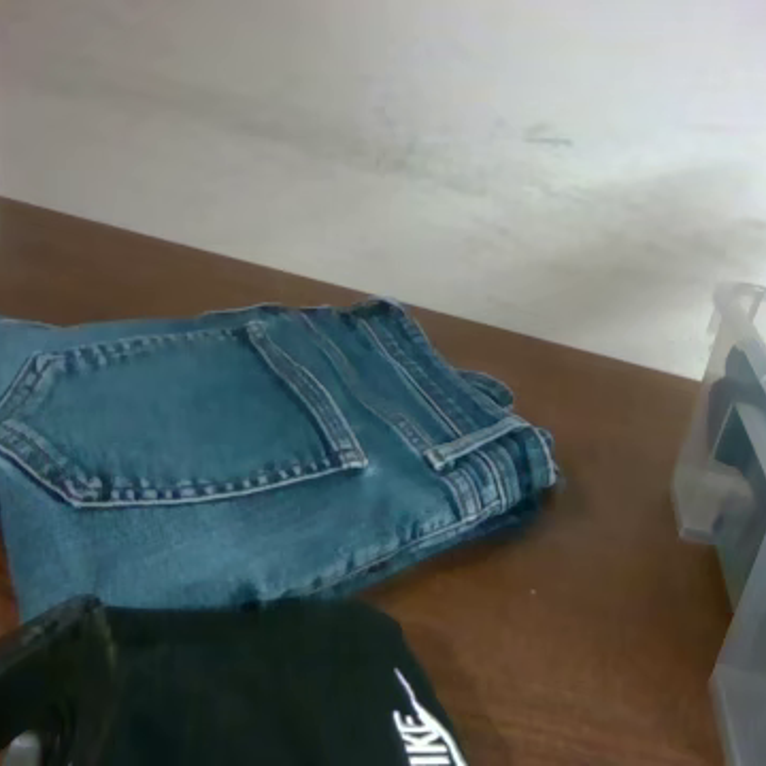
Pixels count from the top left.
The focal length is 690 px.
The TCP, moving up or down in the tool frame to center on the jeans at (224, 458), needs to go 94 mm down.
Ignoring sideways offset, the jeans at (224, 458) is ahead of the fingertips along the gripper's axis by 193 mm.
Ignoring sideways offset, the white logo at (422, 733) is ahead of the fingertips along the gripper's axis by 84 mm.
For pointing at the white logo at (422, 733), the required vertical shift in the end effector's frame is down.
